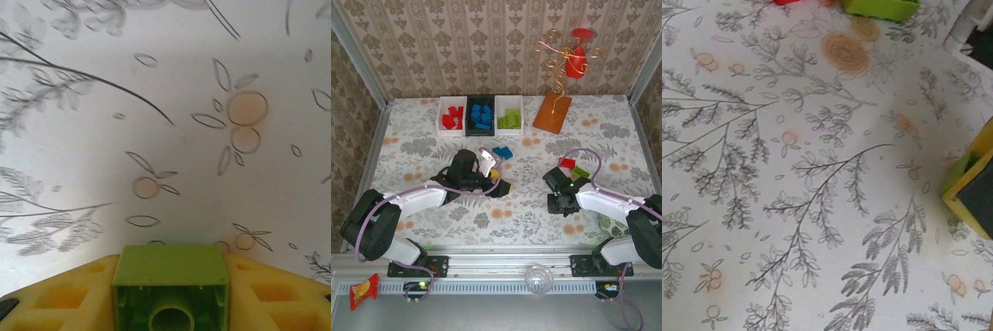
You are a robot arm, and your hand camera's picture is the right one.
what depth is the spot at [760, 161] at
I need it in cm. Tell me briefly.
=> The spot at [760, 161] lies at roughly 23.6 centimeters from the camera.
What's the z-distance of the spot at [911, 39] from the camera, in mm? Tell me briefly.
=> The spot at [911, 39] appears at a camera distance of 362 millimeters.
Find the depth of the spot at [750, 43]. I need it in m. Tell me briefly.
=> The estimated depth of the spot at [750, 43] from the camera is 0.275 meters.
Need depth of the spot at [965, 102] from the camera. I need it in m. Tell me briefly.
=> The distance from the camera to the spot at [965, 102] is 0.352 meters.
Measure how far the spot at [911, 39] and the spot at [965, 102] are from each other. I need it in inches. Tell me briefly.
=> A string stretched from the spot at [911, 39] to the spot at [965, 102] would measure 2.7 inches.
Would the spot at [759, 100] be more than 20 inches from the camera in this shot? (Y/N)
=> N
